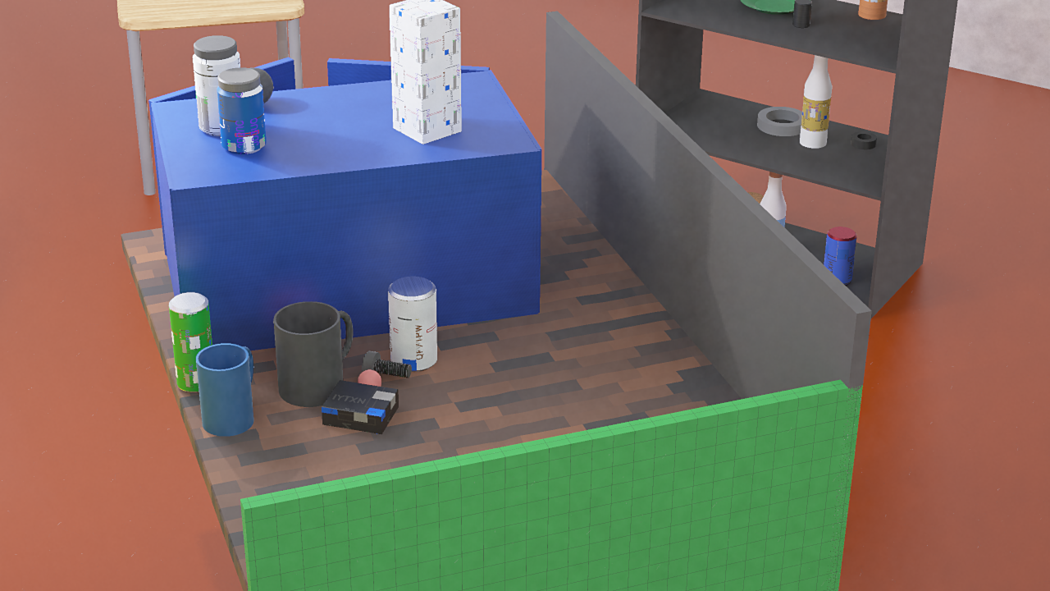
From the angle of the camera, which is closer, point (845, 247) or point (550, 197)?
point (550, 197)

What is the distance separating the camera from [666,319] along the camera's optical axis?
2.661 metres

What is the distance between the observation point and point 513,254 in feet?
8.569

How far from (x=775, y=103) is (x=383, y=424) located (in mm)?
2817

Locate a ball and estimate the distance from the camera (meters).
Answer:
(370, 377), 2.460 meters

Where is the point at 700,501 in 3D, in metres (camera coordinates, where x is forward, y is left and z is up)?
(2.175, -0.213, -0.249)

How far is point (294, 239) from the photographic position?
2.507 metres

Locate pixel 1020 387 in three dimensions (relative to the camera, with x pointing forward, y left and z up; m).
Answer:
(3.713, -1.023, -0.189)

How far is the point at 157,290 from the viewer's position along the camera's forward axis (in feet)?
8.945

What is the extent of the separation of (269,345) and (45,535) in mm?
915

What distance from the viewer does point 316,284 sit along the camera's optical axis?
8.369ft

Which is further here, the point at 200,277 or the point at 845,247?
the point at 845,247

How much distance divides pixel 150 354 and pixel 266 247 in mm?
1381

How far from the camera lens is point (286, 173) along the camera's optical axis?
247.1 centimetres

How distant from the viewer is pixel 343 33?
5403mm

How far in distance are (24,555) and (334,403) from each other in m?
1.072

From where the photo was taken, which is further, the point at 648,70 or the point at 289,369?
the point at 648,70

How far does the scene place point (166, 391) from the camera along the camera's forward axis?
367.2 cm
